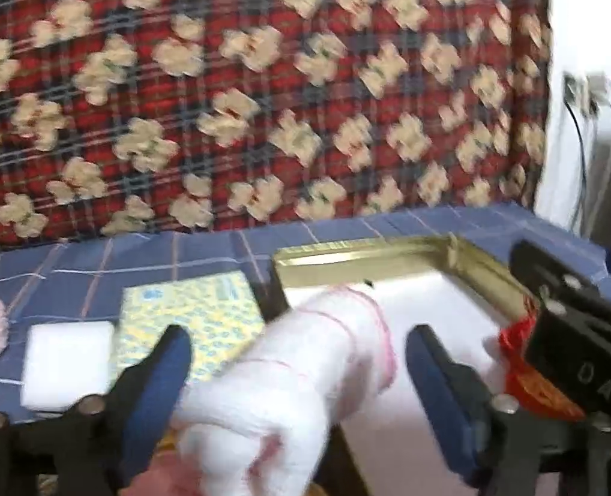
Q1. From the camera, how far is pixel (269, 159)? I need it in m. No need to be exact.
A1. 0.49

Q2. Please tell me the depth of pixel (130, 427) as seen from the camera. I need it in m. No need to be exact.
A2. 0.07

Q3. Find the depth of pixel (411, 165). I need it in m. No need to be exact.
A3. 0.56

Q4. Please estimate how far pixel (539, 206) lies from pixel (130, 427). I need it in m. No need to be exact.
A4. 0.89

